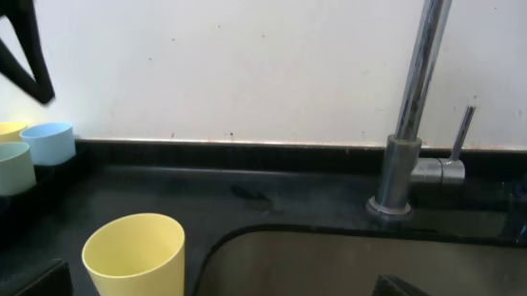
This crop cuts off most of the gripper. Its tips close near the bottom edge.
forward reach from the gripper tips to the yellow cup at (x=132, y=255): 138 millimetres
the yellow cup at (x=132, y=255) sideways correction: 81 millimetres to the left
